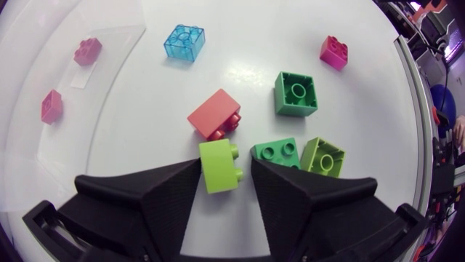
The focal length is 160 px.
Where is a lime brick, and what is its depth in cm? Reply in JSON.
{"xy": [220, 167], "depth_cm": 9.5}
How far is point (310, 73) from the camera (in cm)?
15.7
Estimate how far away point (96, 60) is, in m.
0.158
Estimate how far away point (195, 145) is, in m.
0.131
